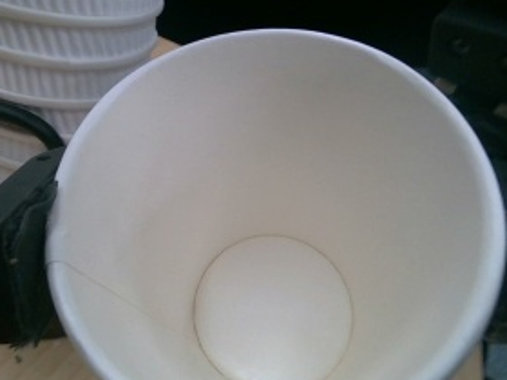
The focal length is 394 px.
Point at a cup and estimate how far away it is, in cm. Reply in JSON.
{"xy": [277, 230], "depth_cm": 13.4}
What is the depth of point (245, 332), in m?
0.116
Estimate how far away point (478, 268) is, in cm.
6.5
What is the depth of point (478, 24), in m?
0.149
